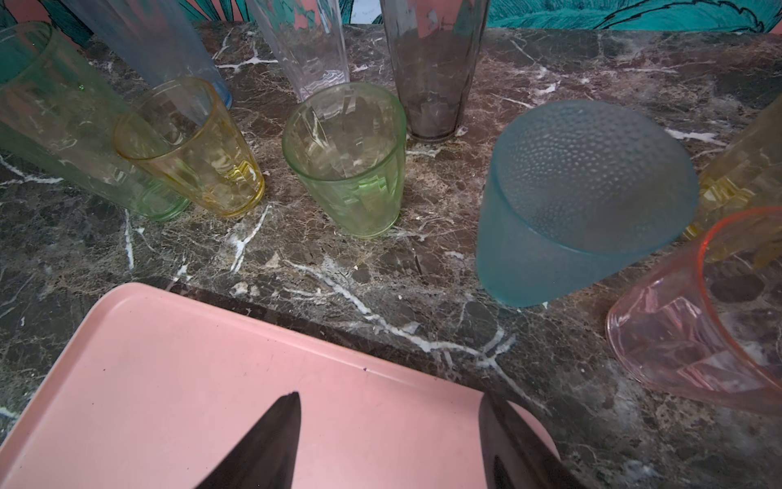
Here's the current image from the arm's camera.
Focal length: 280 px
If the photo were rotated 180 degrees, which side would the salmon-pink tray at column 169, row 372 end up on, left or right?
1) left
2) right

2

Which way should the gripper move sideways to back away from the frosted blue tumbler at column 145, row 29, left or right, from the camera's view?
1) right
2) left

1

